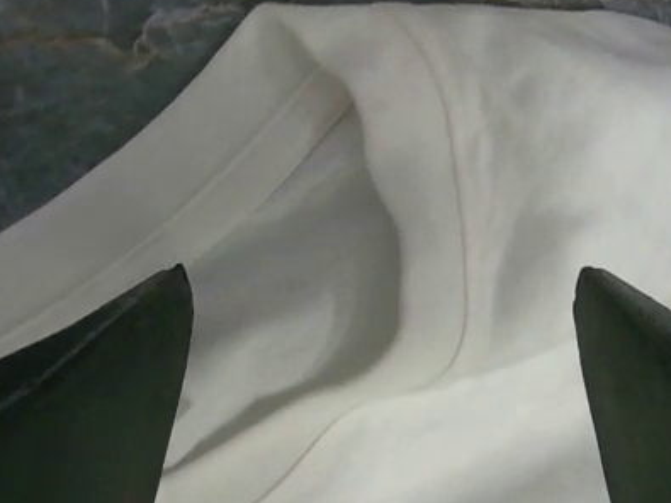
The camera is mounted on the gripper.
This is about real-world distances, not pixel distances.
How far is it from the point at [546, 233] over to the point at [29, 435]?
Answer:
Roughly 12.8 centimeters
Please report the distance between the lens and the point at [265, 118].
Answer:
Roughly 16.5 centimeters
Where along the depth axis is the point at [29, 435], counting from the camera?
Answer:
Roughly 8.6 centimeters
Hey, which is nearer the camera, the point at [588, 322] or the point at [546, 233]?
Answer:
The point at [588, 322]
